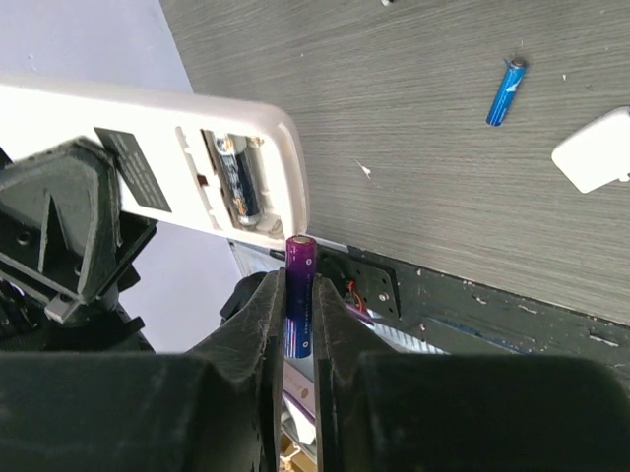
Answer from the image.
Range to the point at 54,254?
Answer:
~186 mm
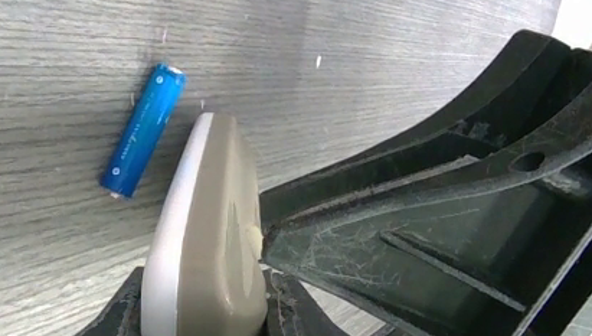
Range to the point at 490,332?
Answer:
~201 mm
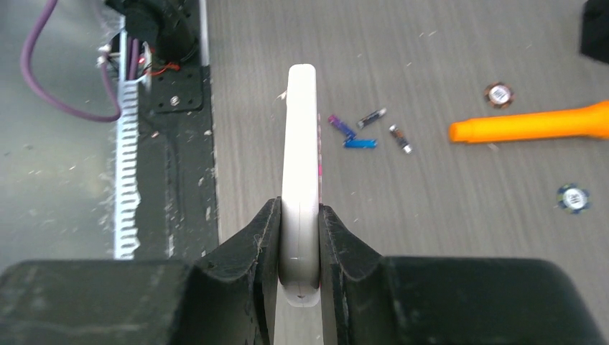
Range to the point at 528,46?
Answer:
~460 mm
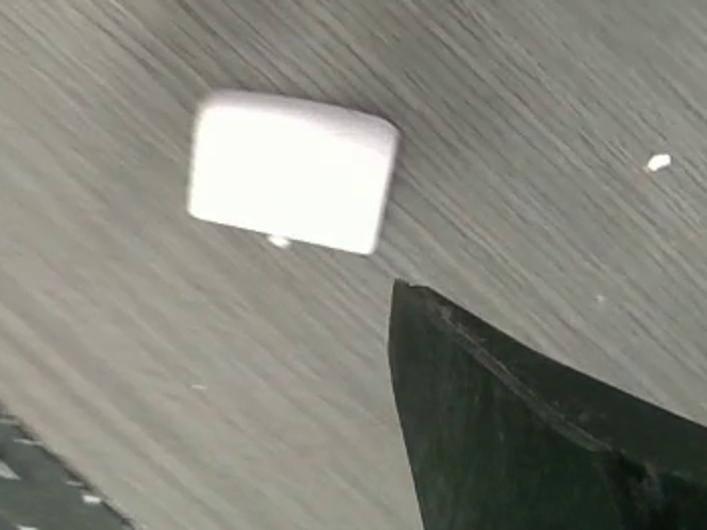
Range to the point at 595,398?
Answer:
~100 mm
